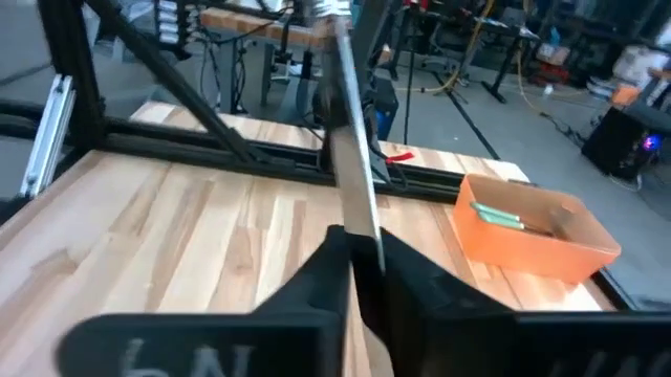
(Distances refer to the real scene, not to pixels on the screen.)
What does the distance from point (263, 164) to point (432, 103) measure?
3294 millimetres

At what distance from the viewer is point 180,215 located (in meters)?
0.421

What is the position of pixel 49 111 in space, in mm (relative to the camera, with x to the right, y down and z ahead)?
(-356, -94, 424)

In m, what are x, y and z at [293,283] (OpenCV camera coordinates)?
(-0.008, 0.019, 0.068)

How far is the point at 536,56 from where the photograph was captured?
4.504 m

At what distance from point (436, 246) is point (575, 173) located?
2.929m

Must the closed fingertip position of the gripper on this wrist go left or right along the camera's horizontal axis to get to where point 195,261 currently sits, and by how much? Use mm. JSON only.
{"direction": "left", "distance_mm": 160}

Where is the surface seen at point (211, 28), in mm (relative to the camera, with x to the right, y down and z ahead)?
(-515, -663, 1428)

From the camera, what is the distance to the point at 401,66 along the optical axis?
4.220 metres

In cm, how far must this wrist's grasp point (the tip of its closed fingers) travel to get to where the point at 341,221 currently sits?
36.1

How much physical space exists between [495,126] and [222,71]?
271.4cm

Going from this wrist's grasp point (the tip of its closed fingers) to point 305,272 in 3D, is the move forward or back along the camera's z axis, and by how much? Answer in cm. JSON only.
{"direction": "back", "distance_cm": 3.6}

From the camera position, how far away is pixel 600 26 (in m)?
4.286

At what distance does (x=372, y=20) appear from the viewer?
432 millimetres

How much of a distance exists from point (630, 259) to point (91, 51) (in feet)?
8.456

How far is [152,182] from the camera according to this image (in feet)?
1.512

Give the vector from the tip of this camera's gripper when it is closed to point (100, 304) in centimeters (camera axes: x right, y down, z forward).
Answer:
(-22.5, 9.0, 20.0)

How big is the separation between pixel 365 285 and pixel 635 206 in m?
3.234

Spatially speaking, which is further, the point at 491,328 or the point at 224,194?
the point at 224,194

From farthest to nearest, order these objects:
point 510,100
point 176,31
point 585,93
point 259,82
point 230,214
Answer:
1. point 585,93
2. point 510,100
3. point 259,82
4. point 176,31
5. point 230,214

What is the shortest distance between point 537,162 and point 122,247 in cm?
309.2

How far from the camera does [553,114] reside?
389.8 cm

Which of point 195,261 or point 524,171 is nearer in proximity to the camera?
point 195,261

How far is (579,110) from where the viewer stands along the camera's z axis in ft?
13.794

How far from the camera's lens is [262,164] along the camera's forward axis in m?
0.515

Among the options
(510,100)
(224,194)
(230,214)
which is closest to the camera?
(230,214)

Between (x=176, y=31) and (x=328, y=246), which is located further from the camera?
(x=176, y=31)
